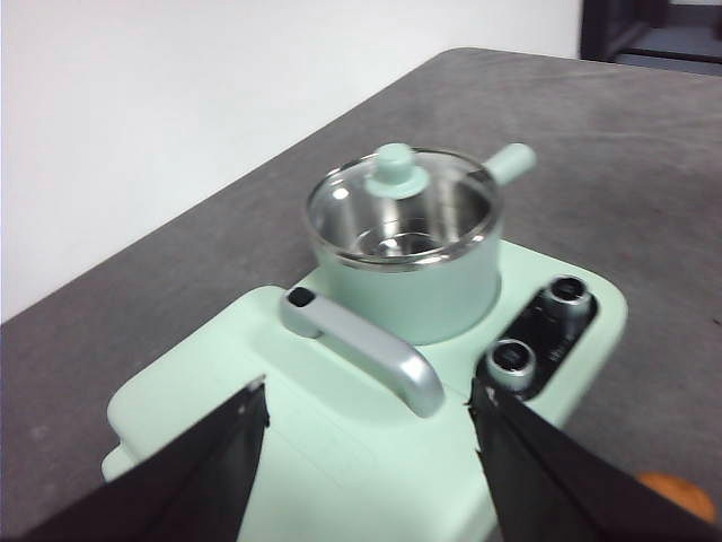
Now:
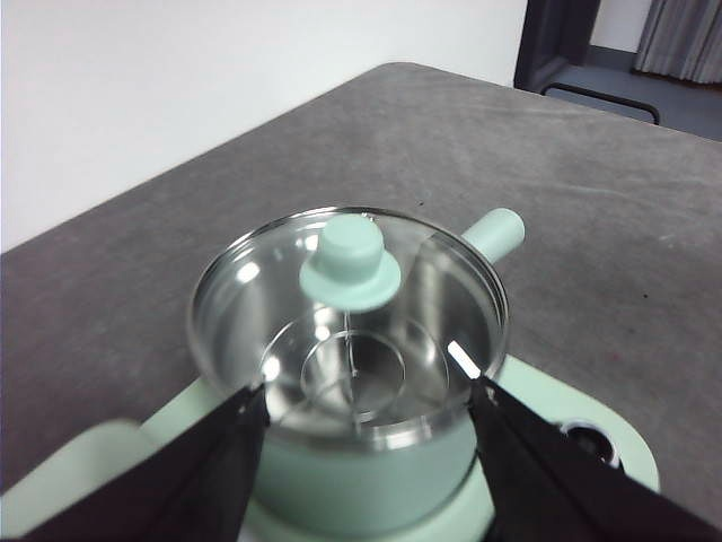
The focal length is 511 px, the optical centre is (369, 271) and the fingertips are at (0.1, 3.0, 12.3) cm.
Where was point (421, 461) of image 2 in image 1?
[445, 278]
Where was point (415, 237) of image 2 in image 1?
[442, 163]
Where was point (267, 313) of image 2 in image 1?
[353, 220]
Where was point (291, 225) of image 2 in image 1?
[364, 163]
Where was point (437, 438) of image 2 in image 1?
[453, 259]
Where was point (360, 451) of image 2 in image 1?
[406, 266]
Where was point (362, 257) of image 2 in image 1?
[400, 165]
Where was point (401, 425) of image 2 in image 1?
[429, 252]
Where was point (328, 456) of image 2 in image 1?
[389, 272]
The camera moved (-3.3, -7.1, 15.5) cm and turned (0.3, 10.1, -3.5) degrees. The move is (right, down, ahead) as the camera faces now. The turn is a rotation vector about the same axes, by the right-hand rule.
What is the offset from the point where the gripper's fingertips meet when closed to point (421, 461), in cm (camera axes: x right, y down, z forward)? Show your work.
Match in image 1: (445, 278)
Lens distortion: small
Without the rotation = (445, 278) rotated by (-0.3, -10.1, 3.5) degrees = (354, 282)
Disparity in y = 282 - 461 = -179 px
Pixels from centre = 282 - 271 = 11 px
Depth = (focal length · move down - pixels from centre · move ahead) / disparity = (511 · (-7.1) - 11 · 15.5) / (-179) = (-3628.1 - 170.5) / (-179) = -3798.6 / (-179) = 21.2 cm
Right of the camera = (x - centre x) · depth / focal length = (421 - 369) · 21.2 / 511 = 2.2 cm
Down from the camera = (y - centre y) · depth / focal length = (461 - 271) · 21.2 / 511 = 7.9 cm
From the fingertips = (right, down, depth) - fingertips = (2.2, 7.9, 21.2) - (0.1, 3.0, 12.3) = (2.1, 4.9, 8.9) cm
Between the fingers? no
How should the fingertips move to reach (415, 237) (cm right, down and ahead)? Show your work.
Match in image 1: (442, 163)
Lens distortion: small
Without the rotation = (442, 163) rotated by (-0.3, -10.1, 3.5) degrees = (358, 169)
Disparity in y = 169 - 237 = -68 px
Pixels from centre = 169 - 271 = -102 px
Depth = (focal length · move down - pixels from centre · move ahead) / disparity = (511 · (-7.1) - (-102) · 15.5) / (-68) = (-3628.1 - (-1581)) / (-68) = -2047.1 / (-68) = 30.1 cm
Right of the camera = (x - centre x) · depth / focal length = (415 - 369) · 30.1 / 511 = 2.7 cm
Down from the camera = (y - centre y) · depth / focal length = (237 - 271) · 30.1 / 511 = -2.0 cm
From the fingertips = (right, down, depth) - fingertips = (2.7, -2.0, 30.1) - (0.1, 3.0, 12.3) = (2.6, -5.0, 17.8) cm
Between the fingers? no
